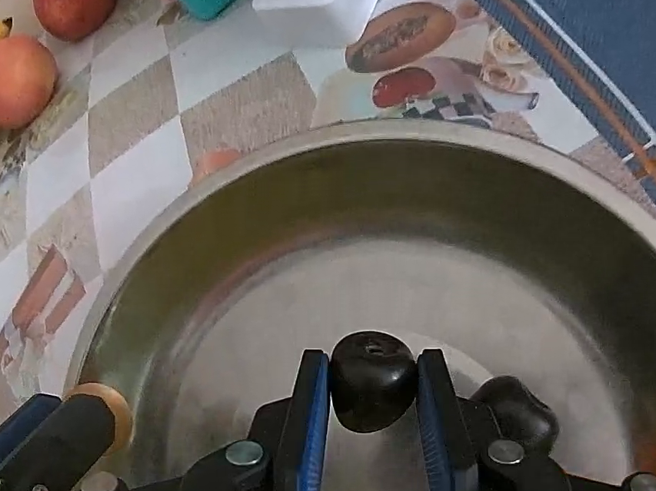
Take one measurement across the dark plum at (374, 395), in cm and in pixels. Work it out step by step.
Real size: about 2.7 cm
Opposite edges: (372, 330), (376, 431)
Size in pixels = sqrt((376 - 372)^2 + (431 - 330)^2) = 101 px
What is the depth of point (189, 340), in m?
0.17
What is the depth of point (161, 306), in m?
0.17
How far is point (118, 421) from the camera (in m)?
0.13
